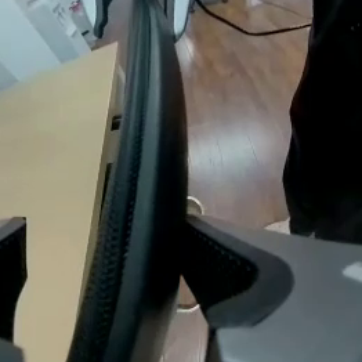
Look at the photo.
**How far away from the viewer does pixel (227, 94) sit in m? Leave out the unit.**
1.299

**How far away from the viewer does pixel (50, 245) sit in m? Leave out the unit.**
0.300

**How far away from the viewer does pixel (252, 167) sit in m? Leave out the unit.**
1.100

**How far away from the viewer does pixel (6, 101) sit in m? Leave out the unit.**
0.533

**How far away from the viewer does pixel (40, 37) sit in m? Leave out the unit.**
1.075

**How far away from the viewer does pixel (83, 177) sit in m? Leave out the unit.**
0.342

